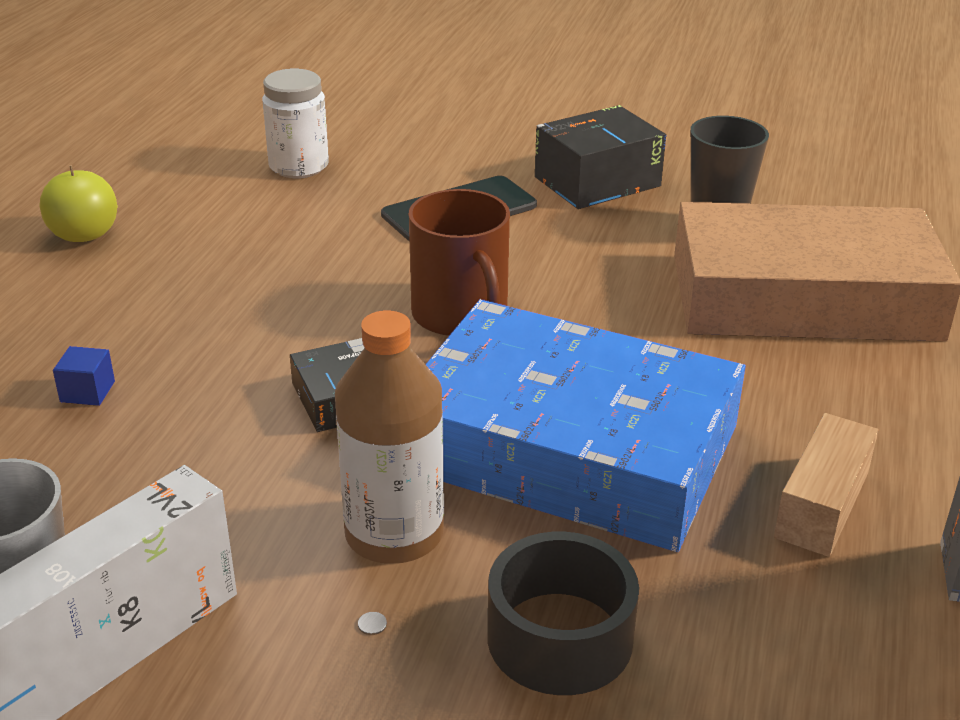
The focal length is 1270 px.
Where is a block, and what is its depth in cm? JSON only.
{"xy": [825, 484], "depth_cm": 85.6}
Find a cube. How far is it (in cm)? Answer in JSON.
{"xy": [84, 375], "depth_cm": 97.3}
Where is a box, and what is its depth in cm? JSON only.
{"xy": [599, 156], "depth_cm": 123.6}
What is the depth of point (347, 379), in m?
0.80
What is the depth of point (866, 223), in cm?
112.1
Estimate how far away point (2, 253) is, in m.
1.18
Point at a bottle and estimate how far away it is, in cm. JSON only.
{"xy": [390, 446], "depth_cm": 79.2}
